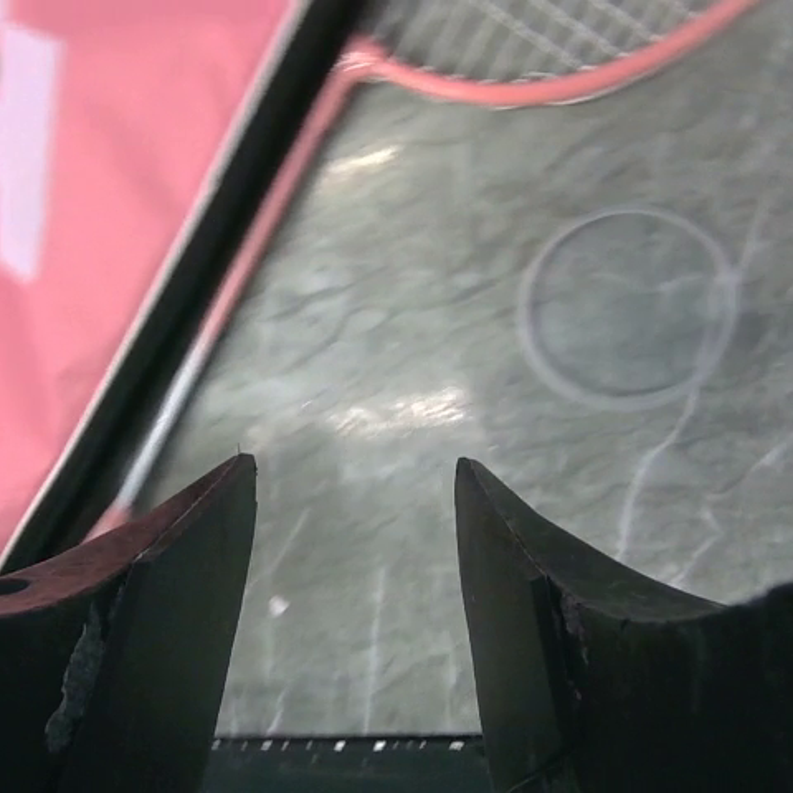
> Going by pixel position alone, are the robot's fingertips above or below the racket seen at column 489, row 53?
The robot's fingertips appear below the racket seen at column 489, row 53 in the camera image.
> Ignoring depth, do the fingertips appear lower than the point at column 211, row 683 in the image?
No.
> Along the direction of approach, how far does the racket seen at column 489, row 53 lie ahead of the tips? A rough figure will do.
Still 13 cm.
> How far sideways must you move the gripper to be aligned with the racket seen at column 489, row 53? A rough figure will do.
Just about 4 cm right.
